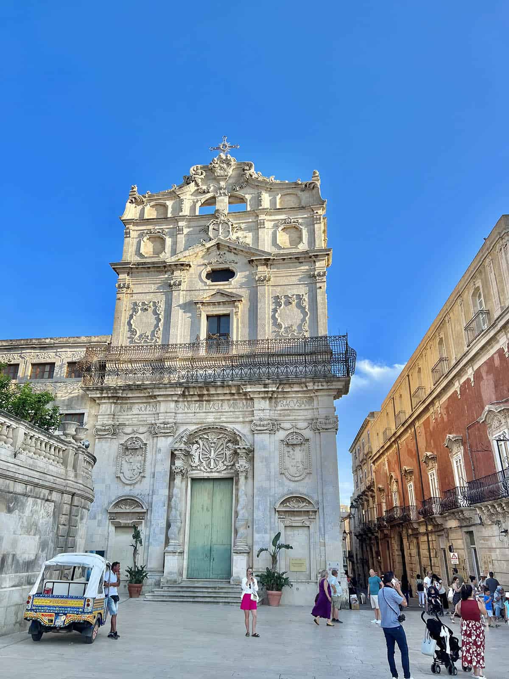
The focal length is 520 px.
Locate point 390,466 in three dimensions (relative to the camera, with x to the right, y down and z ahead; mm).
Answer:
(9830, 9215, 37625)

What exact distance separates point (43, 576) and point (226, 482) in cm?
1065

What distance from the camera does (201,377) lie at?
72.3 ft

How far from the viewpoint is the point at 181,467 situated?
67.6 ft

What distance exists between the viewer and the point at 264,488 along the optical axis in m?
19.9

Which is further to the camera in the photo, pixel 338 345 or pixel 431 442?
pixel 431 442

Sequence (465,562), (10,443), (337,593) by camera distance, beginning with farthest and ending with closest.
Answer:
(465,562)
(337,593)
(10,443)

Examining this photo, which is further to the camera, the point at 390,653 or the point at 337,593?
the point at 337,593

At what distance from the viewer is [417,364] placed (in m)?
30.4

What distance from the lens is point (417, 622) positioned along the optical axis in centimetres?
1542

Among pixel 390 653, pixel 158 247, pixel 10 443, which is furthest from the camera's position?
pixel 158 247

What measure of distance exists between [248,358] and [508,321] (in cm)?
1012

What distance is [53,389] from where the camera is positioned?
22.9 metres

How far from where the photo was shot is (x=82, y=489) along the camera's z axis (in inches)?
563

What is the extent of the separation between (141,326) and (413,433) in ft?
55.9

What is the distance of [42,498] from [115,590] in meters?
2.76

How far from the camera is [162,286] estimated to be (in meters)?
24.9

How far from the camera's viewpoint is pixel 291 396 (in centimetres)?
2128

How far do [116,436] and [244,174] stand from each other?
14680 millimetres

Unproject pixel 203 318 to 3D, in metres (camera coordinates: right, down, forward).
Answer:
(-2.32, -0.94, 23.72)

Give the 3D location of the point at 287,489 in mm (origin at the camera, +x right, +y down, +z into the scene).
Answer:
(1283, 5761, 19984)

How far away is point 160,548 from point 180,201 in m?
16.9

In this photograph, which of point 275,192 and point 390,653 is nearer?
point 390,653
